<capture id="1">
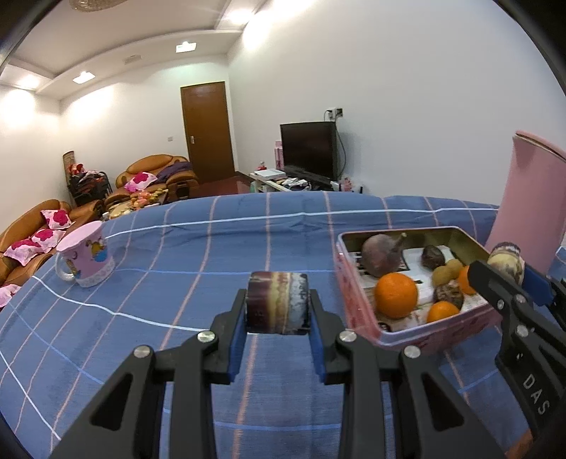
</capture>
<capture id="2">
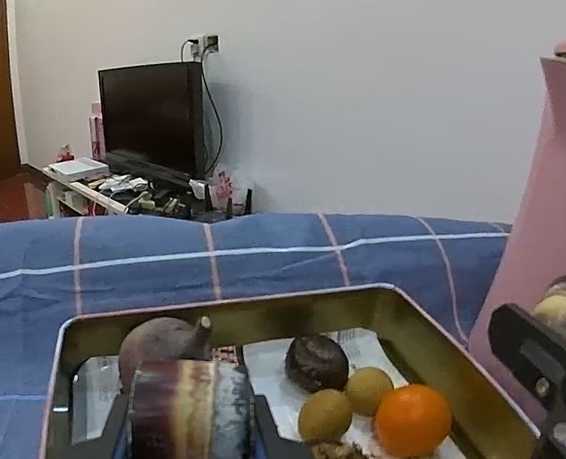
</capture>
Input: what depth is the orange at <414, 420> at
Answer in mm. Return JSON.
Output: {"result_mm": 178}
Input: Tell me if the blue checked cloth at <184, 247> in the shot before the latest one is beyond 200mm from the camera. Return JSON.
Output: {"result": true}
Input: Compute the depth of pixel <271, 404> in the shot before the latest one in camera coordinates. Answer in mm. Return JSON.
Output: {"result_mm": 126}
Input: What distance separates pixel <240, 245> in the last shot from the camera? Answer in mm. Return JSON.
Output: {"result_mm": 281}
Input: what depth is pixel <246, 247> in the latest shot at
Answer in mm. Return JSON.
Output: {"result_mm": 282}
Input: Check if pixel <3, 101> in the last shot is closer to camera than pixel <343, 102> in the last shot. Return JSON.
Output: {"result": false}
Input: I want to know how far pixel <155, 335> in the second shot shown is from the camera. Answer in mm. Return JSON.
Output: {"result_mm": 187}
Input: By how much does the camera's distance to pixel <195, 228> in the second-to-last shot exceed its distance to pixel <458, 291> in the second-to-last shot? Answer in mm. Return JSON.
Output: {"result_mm": 163}
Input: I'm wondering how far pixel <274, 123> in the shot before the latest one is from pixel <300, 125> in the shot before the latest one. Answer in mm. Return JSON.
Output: {"result_mm": 875}
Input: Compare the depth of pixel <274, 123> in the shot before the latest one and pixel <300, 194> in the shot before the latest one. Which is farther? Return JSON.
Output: {"result": "pixel <274, 123> in the shot before the latest one"}
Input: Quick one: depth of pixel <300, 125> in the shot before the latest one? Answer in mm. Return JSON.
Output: {"result_mm": 1638}
